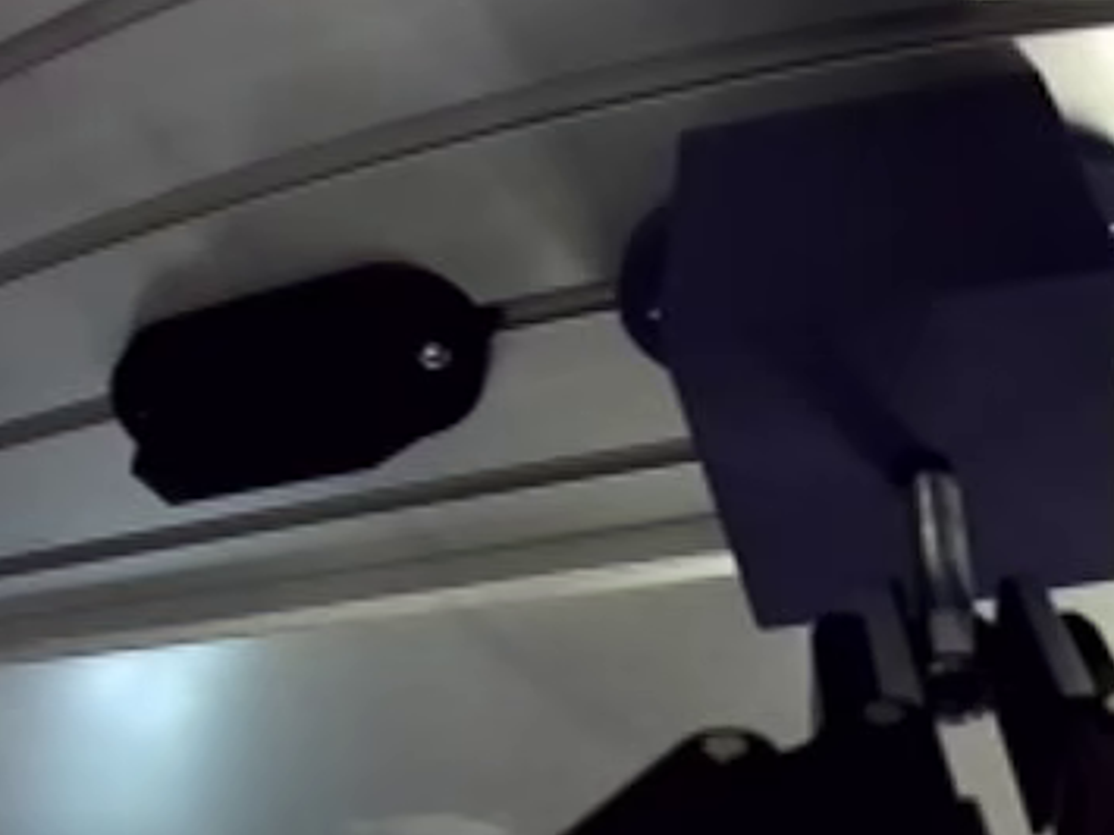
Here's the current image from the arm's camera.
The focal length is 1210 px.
### What's the grasp width for the flat black oval holder? Measure in mm. Just the number.
47

### How far are the dark blue block at pixel (895, 346) and the flat black oval holder at pixel (293, 378) from each other? Measure in mm. Just the number.
147

